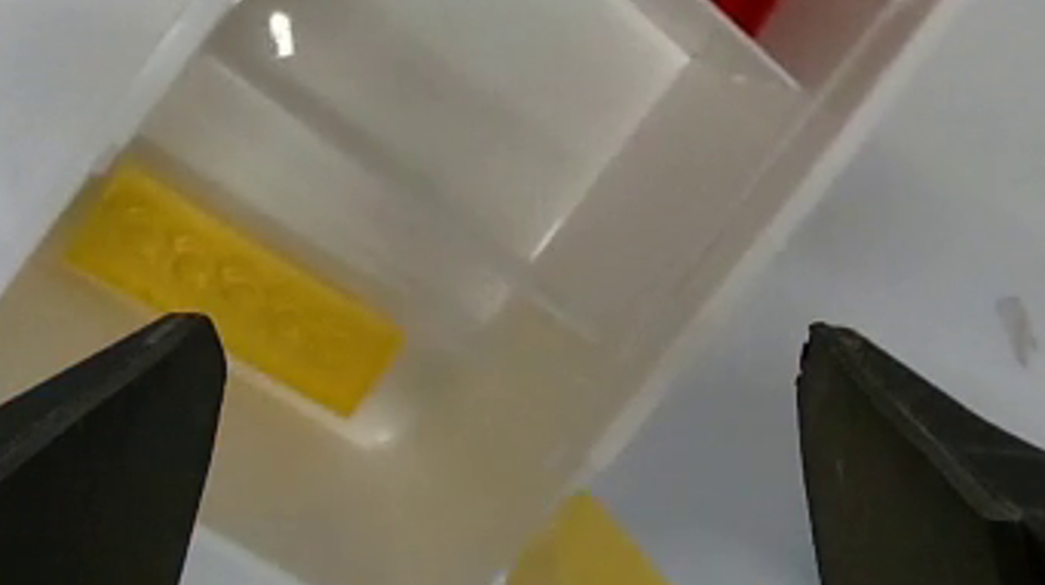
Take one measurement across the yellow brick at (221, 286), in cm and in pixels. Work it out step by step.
True size ≈ 9.5 cm
Opposite edges: (93, 209), (376, 380)
Size in the image = sqrt((376 - 93)^2 + (380 - 209)^2) = 331 px
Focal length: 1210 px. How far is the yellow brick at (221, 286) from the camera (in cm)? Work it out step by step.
Distance = focal length * true size / size in the image = 1210 * 9.5 / 331 = 34.7 cm
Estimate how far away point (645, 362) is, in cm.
30.1
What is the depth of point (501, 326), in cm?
37.4
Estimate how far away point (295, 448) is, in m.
0.34
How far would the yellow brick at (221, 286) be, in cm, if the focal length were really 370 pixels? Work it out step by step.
Distance = focal length * true size / size in the image = 370 * 9.5 / 331 = 10.6 cm
